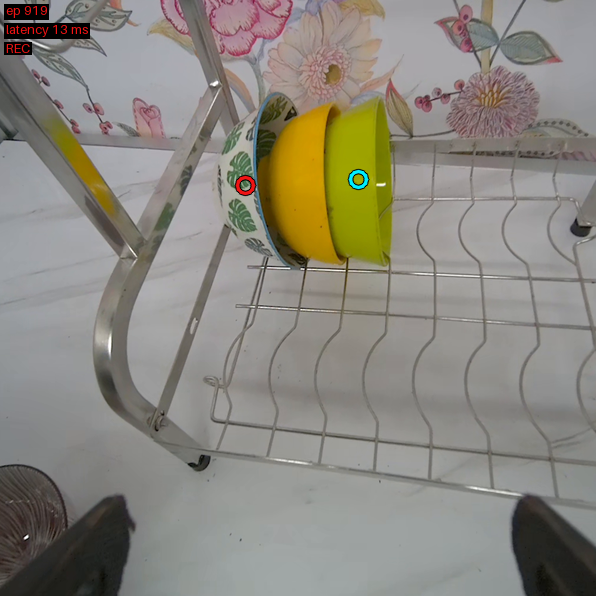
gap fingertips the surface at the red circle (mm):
201
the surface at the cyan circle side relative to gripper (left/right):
right
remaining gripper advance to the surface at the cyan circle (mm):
187
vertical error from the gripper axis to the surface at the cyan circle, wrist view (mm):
up: 37
